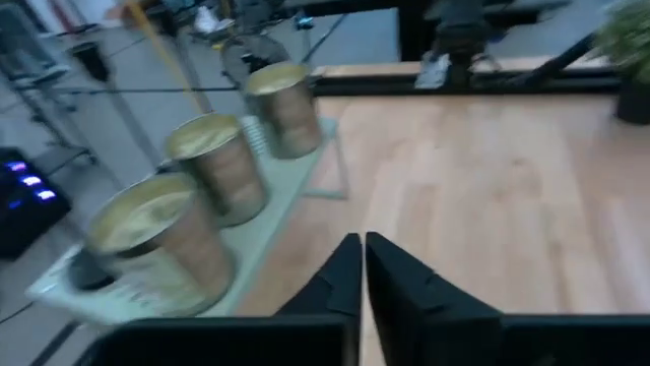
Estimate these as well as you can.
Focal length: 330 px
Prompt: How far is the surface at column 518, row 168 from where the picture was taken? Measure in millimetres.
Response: 507

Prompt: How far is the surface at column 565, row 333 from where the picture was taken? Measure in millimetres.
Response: 35

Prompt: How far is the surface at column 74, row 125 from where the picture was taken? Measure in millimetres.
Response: 3124

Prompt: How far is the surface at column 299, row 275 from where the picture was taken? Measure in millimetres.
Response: 432

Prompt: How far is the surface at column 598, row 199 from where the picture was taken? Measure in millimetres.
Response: 435

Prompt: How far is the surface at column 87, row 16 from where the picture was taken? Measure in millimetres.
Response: 5107

